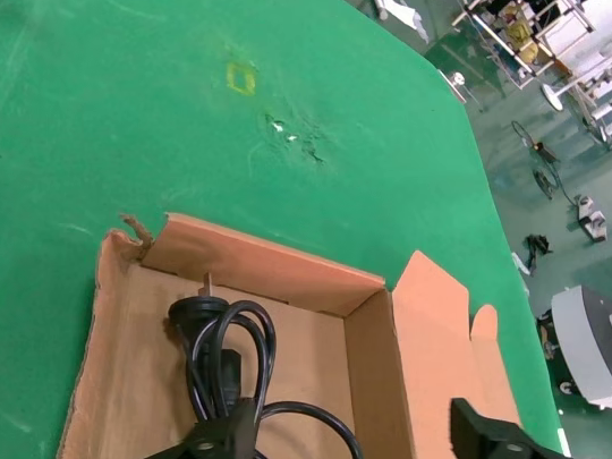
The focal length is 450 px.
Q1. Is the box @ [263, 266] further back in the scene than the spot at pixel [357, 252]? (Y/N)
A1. N

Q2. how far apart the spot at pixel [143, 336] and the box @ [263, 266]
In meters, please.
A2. about 0.088 meters

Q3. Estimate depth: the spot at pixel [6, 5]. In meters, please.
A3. about 0.302 meters

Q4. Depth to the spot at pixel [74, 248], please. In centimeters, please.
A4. about 27.6 centimeters

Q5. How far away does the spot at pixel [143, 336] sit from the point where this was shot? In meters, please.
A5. about 0.271 meters

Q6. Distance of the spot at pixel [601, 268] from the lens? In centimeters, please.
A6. about 326.5 centimeters

